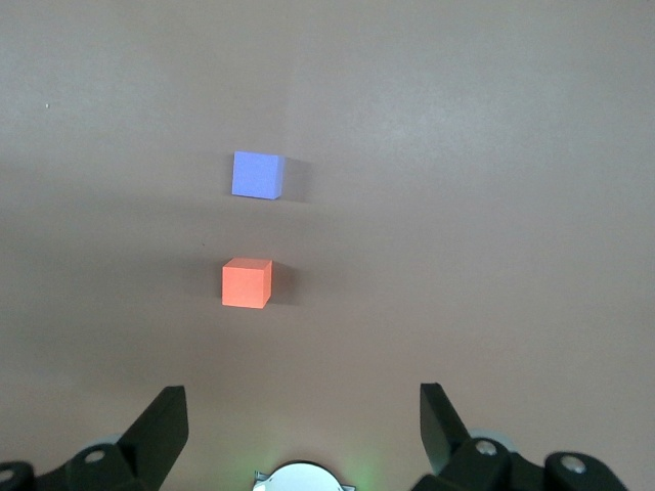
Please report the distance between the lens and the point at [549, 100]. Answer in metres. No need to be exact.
0.56
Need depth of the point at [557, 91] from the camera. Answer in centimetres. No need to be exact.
55
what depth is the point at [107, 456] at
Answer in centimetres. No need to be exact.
10
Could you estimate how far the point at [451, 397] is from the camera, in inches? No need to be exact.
26
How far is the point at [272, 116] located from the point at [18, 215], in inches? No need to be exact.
18
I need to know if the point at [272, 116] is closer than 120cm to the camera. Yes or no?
yes
